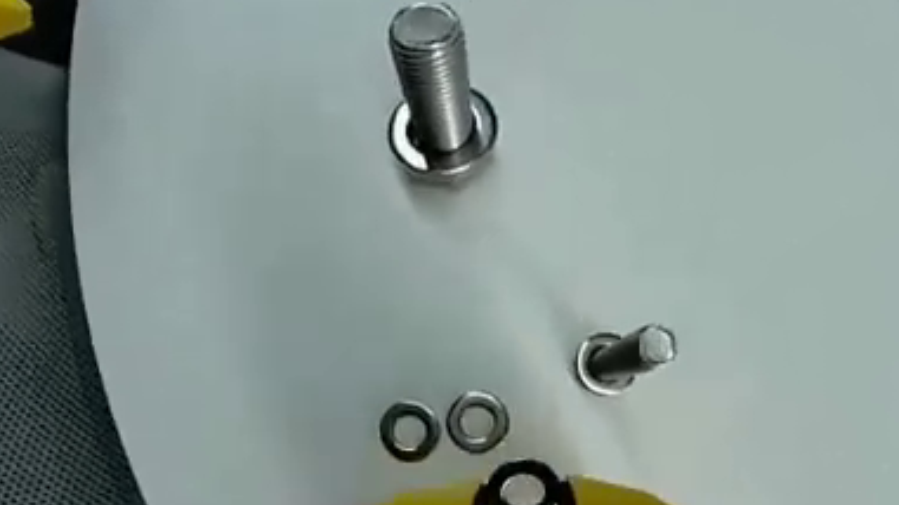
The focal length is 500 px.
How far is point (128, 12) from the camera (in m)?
0.21
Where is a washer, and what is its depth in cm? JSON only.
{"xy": [477, 444], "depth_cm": 15.2}
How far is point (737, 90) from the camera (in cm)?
19.0
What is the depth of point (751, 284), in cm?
16.7
